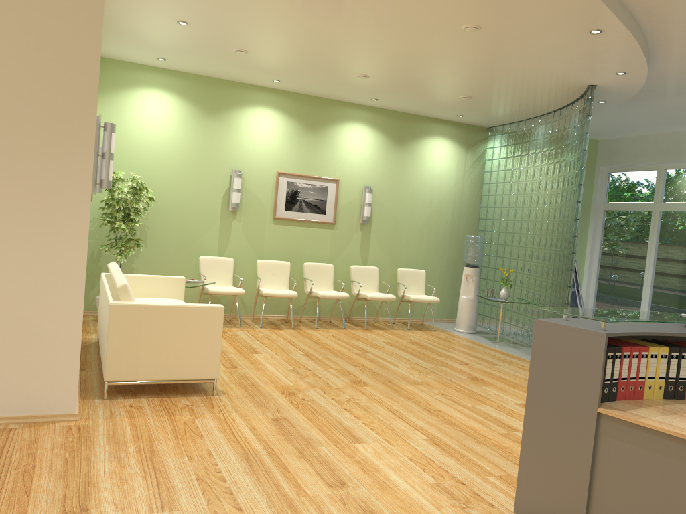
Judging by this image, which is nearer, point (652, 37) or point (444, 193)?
point (652, 37)

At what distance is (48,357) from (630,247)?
380 inches

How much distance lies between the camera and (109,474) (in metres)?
3.26

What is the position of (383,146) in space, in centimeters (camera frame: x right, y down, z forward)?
(64, -174, 933)

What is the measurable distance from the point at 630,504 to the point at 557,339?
82 cm

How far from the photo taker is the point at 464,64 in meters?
6.50

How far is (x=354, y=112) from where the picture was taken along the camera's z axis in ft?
29.8

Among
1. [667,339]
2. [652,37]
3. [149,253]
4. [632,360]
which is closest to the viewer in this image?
[632,360]

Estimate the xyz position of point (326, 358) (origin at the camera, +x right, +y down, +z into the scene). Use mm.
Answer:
(-181, 1121, 6562)

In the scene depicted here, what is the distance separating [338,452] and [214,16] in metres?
4.16

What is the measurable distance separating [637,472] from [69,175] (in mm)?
3684

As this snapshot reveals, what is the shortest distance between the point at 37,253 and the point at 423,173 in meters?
6.82

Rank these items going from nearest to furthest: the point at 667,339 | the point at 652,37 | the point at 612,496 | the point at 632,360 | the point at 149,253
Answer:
the point at 612,496
the point at 632,360
the point at 667,339
the point at 652,37
the point at 149,253

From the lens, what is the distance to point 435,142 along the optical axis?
971 centimetres

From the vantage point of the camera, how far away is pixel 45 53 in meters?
3.77

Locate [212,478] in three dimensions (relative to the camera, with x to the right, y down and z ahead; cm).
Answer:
(-73, 124, 333)

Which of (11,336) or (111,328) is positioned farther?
(111,328)

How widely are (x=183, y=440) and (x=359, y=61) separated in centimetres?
464

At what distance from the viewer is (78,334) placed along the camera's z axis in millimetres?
3990

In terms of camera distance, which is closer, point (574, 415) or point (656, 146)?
point (574, 415)

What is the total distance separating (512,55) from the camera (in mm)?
6017

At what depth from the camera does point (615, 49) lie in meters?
5.55

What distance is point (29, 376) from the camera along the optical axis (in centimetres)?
389
